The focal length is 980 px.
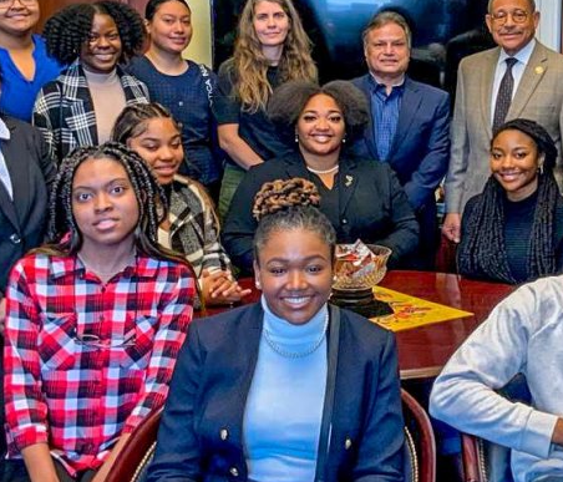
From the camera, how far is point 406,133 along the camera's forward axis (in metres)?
3.43

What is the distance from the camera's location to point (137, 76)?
346 centimetres

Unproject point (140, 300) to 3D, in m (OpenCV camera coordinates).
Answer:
(-0.31, 0.13, 2.15)

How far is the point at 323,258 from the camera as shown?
1913 mm

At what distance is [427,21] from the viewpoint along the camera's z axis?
13.5ft

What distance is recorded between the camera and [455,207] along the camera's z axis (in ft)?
11.7

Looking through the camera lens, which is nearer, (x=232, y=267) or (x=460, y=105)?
(x=232, y=267)

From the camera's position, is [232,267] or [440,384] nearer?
[440,384]

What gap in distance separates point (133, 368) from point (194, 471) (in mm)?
333

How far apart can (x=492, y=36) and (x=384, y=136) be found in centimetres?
79

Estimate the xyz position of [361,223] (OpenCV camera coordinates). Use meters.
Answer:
(0.25, -0.05, 3.00)

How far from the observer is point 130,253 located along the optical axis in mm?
2213

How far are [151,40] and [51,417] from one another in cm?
184

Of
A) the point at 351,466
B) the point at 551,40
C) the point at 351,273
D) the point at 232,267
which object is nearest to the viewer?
the point at 351,466

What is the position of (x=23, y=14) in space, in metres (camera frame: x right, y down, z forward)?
(-0.88, -0.77, 3.30)

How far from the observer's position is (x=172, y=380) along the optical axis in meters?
1.92

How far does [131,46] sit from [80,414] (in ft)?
5.23

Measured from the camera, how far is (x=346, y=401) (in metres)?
1.85

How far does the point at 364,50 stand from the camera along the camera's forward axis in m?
3.82

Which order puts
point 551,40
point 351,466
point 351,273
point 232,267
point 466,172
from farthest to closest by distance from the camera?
1. point 551,40
2. point 466,172
3. point 232,267
4. point 351,273
5. point 351,466

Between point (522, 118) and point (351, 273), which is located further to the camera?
point (522, 118)

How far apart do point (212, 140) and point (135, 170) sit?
145 centimetres

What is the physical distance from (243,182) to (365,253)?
2.17 feet
